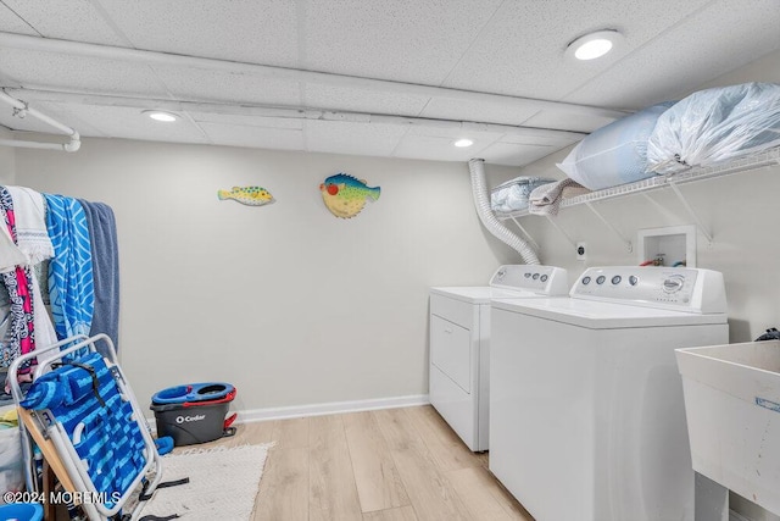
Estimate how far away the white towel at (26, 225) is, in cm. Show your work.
Edges: (21, 186), (36, 264)
True span ≈ 38.4 cm
Span in the image = sqrt((36 - 21)^2 + (264 - 186)^2) = 79 px
Focal length ≈ 340 px
Distance from the camera = focal length * true span / span in the image = 340 * 38.4 / 79 = 165.3 cm
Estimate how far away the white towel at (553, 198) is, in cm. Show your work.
Edges: (528, 211), (575, 181)
True span ≈ 34.6 cm
Span in the image = sqrt((575 - 528)^2 + (211 - 181)^2) = 56 px
Distance from the camera = focal length * true span / span in the image = 340 * 34.6 / 56 = 210.1 cm
